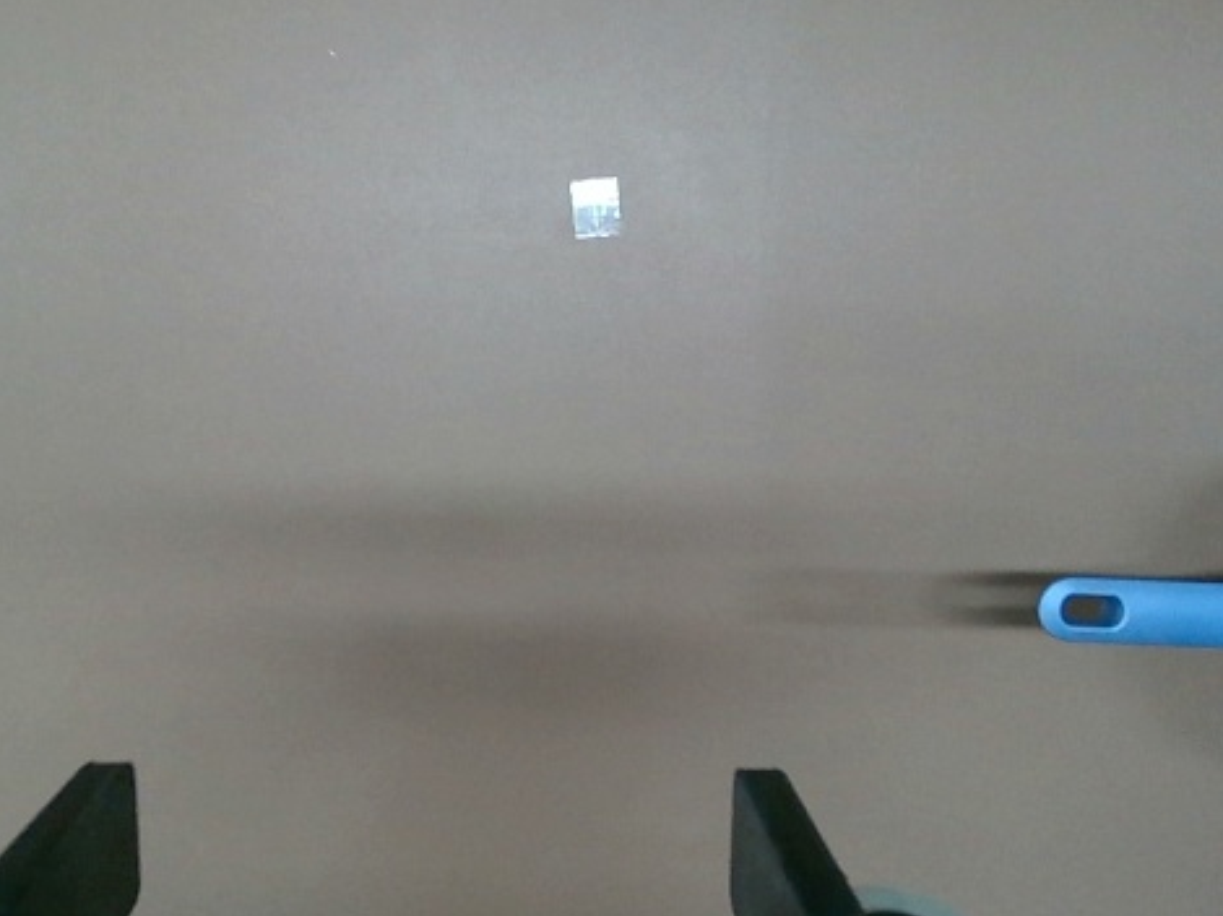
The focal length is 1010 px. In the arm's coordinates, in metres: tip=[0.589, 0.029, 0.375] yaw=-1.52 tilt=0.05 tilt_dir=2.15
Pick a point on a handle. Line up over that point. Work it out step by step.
Handle: pixel (1081, 610)
Going straight down, the gripper lands at: (517, 439)
Offset right in the picture ≈ 0.269 m
Offset up in the picture ≈ -0.076 m
Picture right, in the arm's axes = (cos(yaw), sin(yaw)) = (cos(-1.52), sin(-1.52)) = (0.051, -0.999)
Picture up, in the arm's axes = (-sin(yaw), cos(yaw)) = (0.999, 0.051)
Move = offset right · picture right + offset up · picture up = 0.269 · (0.051, -0.999) + (-0.076) · (0.999, 0.051) = (-0.062, -0.273) m
Goal = tip + move = (0.589, 0.029) + (-0.062, -0.273) = (0.527, -0.244) m
Length of the move = √((-0.062)² + (-0.273)²) = 0.280 m
Lined up already (within 0.02 m)? 0.280 ≥ 0.02, so no
